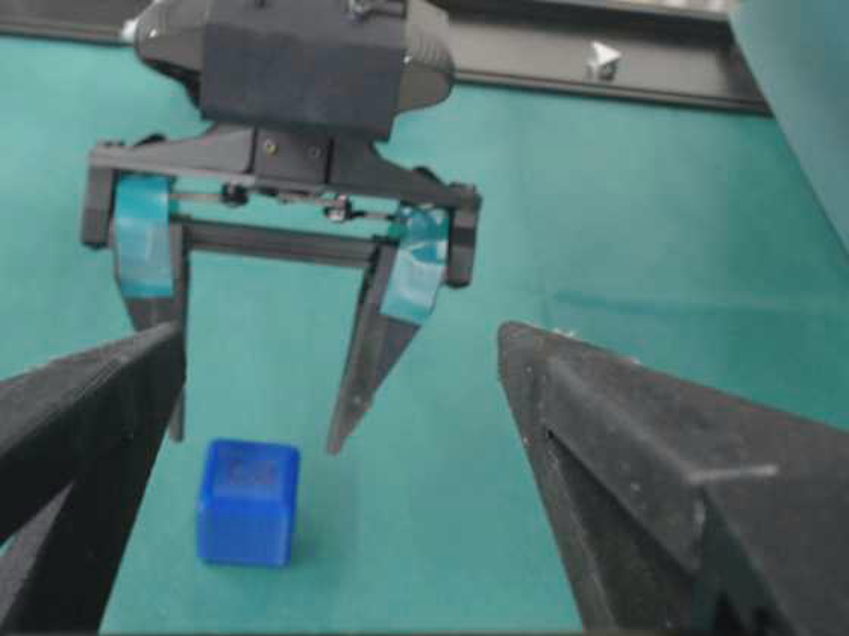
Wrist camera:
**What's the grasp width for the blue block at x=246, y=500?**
39 millimetres

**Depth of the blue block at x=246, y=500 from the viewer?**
392 millimetres

